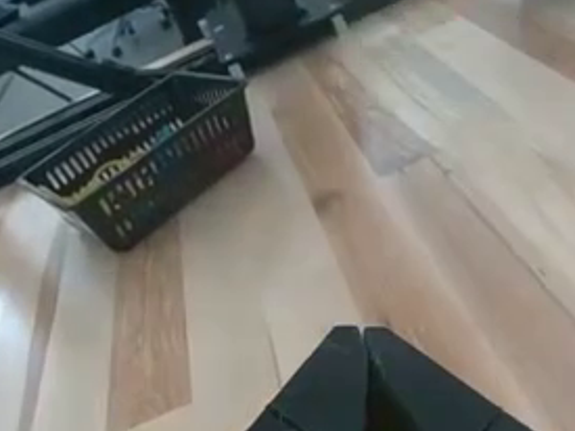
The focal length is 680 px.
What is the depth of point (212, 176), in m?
0.480
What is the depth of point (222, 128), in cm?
47.5
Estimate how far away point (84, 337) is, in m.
0.395
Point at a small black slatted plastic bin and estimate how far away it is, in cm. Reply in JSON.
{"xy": [134, 168], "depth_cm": 44.2}
